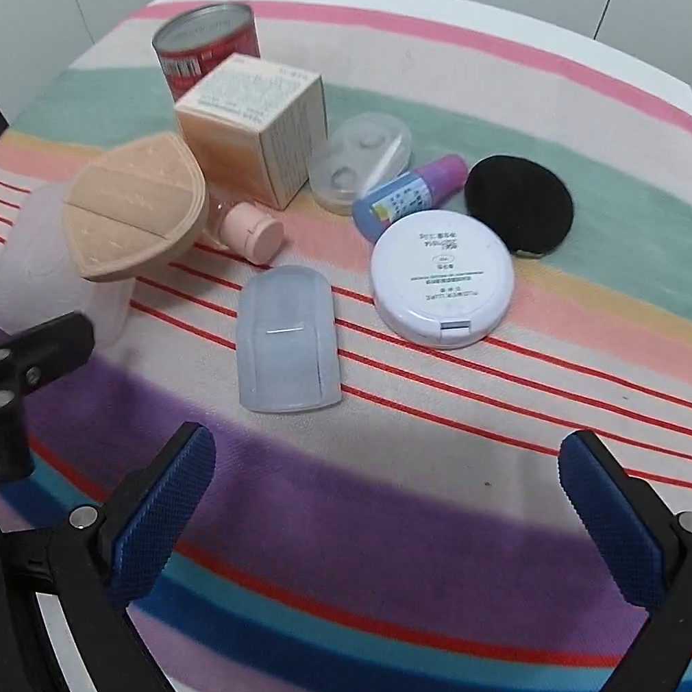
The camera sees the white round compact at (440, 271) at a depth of 159 millimetres.
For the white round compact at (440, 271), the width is 55 millimetres.
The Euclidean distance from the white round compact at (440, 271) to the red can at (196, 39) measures 165 millimetres.
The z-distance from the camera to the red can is 162 millimetres.
